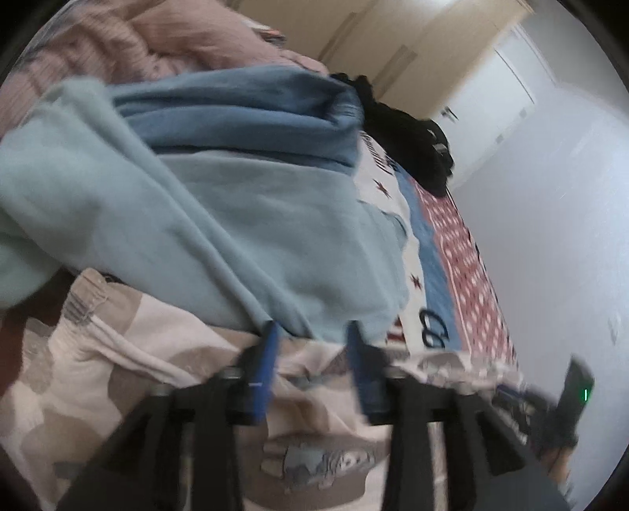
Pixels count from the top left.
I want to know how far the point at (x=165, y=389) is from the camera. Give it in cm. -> 6.9 centimeters
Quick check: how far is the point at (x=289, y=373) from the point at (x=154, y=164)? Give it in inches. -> 5.3 inches
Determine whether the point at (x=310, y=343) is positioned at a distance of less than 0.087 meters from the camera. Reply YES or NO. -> NO
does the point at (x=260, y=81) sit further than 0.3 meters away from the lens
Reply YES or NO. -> NO
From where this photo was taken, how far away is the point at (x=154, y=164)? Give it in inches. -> 3.8 inches
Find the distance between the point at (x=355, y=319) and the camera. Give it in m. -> 0.173 meters
